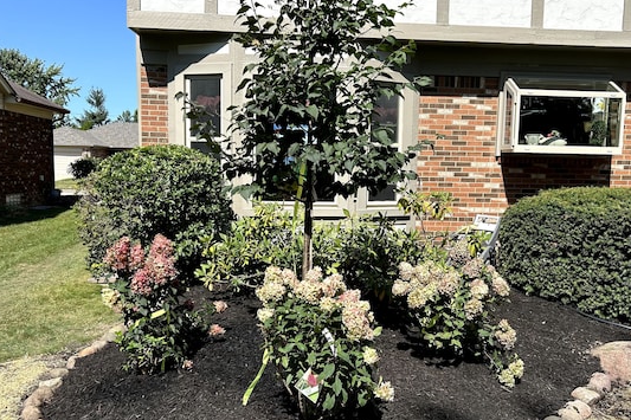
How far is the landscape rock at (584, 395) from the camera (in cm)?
328.5
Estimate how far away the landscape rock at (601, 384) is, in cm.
346.9
